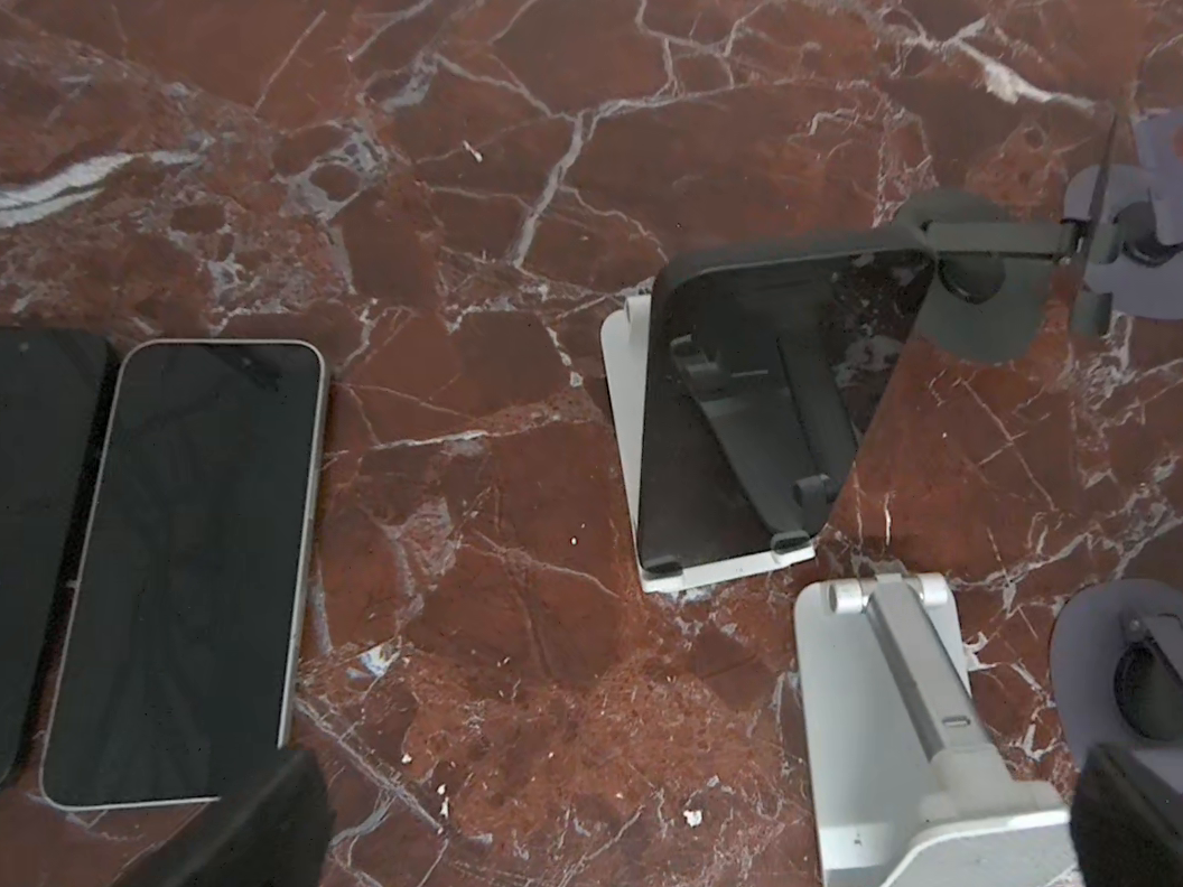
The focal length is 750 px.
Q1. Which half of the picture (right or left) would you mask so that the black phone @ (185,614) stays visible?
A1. right

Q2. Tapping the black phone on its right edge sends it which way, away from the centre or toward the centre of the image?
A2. away from the centre

